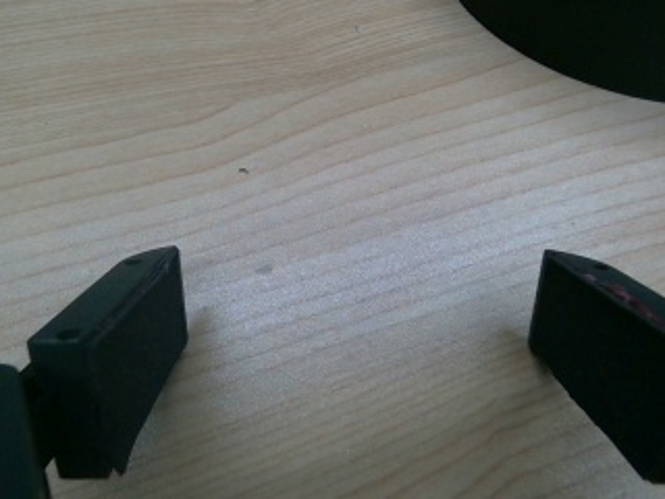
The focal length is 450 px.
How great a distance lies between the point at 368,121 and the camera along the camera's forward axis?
0.458 ft

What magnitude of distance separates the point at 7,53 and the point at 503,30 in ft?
0.55

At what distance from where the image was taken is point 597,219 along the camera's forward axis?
12.7cm

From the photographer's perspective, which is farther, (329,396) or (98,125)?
(98,125)

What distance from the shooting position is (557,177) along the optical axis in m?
0.13

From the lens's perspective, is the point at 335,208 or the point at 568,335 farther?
the point at 335,208

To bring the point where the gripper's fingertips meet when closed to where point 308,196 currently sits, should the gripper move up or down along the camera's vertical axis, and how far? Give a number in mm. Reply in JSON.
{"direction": "up", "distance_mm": 22}

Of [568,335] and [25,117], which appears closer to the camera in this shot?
[568,335]

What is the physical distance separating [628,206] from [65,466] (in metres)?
0.14

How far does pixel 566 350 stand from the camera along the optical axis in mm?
85

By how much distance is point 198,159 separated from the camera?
0.13 meters

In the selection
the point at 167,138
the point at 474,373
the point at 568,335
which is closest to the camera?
the point at 568,335

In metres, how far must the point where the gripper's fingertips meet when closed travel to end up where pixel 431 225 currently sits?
0.03

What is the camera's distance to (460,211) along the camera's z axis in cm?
12.7

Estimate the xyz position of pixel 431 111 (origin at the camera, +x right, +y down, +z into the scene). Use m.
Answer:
(0.031, -0.043, 0.143)

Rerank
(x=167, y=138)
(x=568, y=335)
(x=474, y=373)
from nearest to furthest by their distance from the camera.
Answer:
(x=568, y=335), (x=474, y=373), (x=167, y=138)

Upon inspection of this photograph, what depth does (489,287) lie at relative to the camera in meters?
0.12

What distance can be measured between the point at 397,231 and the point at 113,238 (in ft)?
0.25

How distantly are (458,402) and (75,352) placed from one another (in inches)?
3.17

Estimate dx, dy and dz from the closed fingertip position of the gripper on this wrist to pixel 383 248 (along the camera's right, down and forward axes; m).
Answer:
(0.008, -0.008, 0.006)

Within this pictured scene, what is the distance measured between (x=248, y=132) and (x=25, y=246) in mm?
68

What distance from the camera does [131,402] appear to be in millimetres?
69

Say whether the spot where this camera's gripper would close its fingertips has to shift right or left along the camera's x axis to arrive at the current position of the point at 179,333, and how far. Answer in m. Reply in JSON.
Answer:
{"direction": "left", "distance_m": 0.037}

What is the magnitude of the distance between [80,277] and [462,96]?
0.12 m

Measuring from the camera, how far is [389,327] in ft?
0.36

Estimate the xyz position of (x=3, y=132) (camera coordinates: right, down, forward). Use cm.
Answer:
(-9.9, -3.5, 13.1)

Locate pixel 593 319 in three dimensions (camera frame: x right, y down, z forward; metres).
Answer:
(0.044, 0.012, 0.077)
